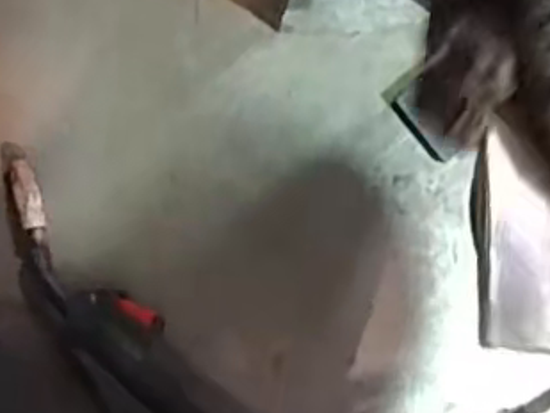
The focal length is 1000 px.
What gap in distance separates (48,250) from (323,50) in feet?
0.80

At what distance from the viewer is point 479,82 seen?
33.1 centimetres

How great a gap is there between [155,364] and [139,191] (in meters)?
0.13

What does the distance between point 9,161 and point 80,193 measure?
5.5 centimetres

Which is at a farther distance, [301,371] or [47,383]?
[301,371]

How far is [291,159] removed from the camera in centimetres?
73.2

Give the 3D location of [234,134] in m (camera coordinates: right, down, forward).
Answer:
(-0.030, -0.053, 0.734)

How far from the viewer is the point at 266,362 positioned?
74.3 centimetres

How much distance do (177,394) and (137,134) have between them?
0.19m

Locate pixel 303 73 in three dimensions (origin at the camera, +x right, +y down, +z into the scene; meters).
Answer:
(0.021, -0.096, 0.730)

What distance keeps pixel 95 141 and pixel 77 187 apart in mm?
36

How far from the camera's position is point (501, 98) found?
0.33 meters

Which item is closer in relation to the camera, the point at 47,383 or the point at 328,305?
the point at 47,383

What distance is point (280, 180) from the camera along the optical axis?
2.411ft

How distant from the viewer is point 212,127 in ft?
2.41

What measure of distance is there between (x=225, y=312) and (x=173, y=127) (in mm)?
142

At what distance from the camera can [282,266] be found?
742 millimetres

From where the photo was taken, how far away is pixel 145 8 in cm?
72.8

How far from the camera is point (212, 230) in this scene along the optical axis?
73.5 cm

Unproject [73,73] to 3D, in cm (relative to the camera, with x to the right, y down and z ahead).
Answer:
(-14.6, -9.6, 72.1)
